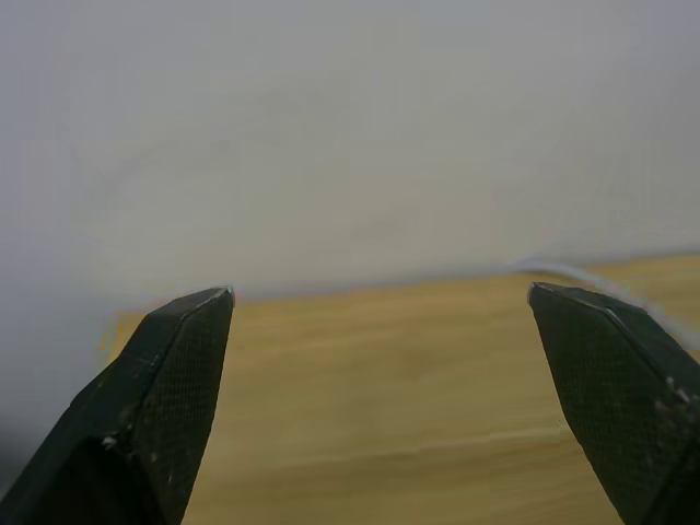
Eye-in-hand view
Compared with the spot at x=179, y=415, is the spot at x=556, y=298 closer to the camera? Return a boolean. false
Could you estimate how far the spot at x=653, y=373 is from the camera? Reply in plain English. The depth of the spot at x=653, y=373 is 62 mm.
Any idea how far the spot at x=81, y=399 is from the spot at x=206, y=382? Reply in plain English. In the real scene, the spot at x=81, y=399 and the spot at x=206, y=382 are separated by 22 mm, point to point.
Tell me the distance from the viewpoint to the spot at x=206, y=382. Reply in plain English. The picture puts the spot at x=206, y=382 at a depth of 80 mm.
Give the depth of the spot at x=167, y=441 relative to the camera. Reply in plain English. From where the picture was taken, the spot at x=167, y=441 is about 64 mm away.
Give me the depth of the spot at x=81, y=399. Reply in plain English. In camera coordinates, the spot at x=81, y=399 has a depth of 61 mm.
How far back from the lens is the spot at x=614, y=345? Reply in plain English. The distance between the lens and the spot at x=614, y=345 is 70 mm.
